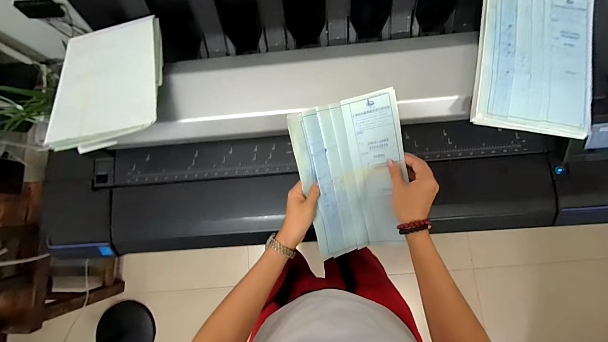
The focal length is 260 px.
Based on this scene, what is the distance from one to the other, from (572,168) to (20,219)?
1909mm

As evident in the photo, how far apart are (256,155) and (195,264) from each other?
1.375 metres

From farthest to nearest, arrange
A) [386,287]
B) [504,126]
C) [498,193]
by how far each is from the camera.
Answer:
[386,287]
[498,193]
[504,126]

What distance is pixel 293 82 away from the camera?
66.7 centimetres

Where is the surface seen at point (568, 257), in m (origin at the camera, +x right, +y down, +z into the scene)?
(1.361, 0.444, 1.336)

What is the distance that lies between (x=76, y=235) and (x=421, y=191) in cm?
103.3

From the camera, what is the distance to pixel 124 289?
1513 millimetres

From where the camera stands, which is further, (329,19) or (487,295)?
(487,295)

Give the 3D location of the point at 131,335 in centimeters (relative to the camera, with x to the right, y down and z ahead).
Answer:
(-99.2, 94.2, 149.3)

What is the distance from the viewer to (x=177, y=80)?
23.11 inches

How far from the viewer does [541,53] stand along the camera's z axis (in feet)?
1.683

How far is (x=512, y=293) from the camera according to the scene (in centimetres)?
136.4

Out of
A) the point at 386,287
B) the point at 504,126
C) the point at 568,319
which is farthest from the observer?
the point at 568,319

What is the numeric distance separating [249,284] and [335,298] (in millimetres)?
148

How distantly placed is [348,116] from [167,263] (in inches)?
63.14

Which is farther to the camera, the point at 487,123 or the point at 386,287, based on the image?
the point at 386,287

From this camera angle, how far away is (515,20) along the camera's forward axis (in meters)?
0.528

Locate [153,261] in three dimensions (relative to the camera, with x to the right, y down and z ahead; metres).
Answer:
(-0.911, 0.544, 1.570)

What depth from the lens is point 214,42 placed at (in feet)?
2.169

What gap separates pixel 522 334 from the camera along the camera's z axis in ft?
4.328

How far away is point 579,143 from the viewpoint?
21.16 inches

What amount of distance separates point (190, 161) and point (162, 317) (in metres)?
1.499

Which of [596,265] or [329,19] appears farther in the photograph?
[596,265]
